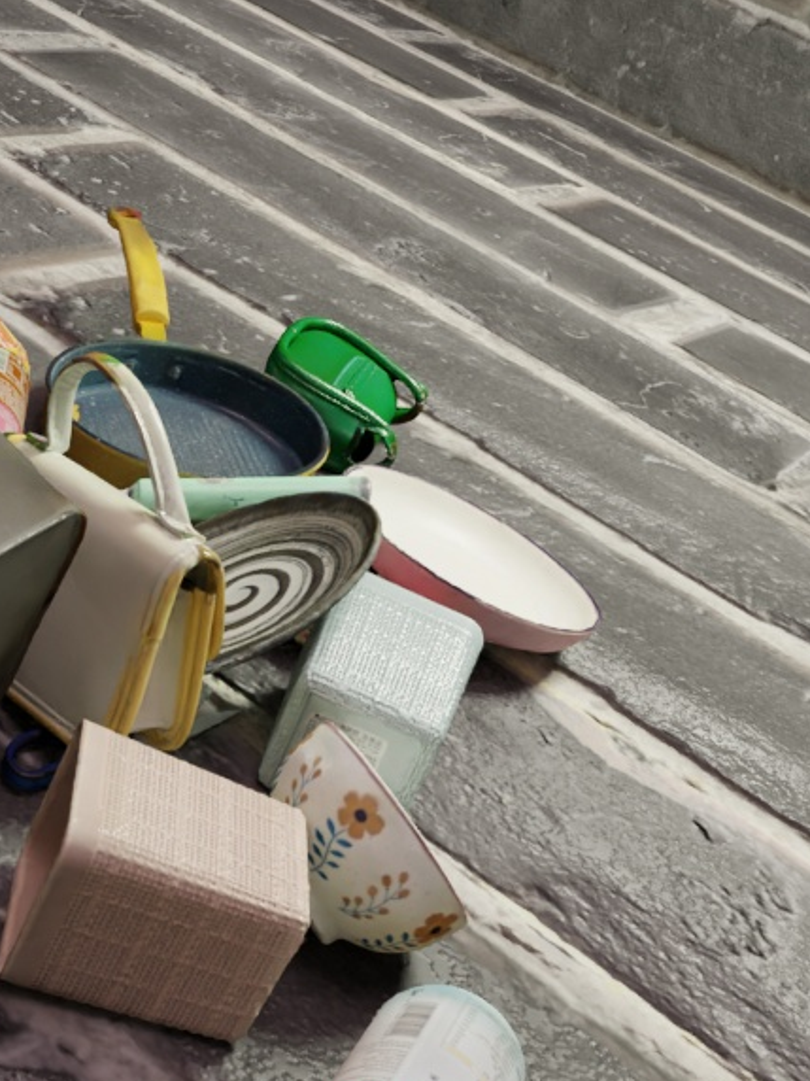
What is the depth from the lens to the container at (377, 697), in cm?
92.3
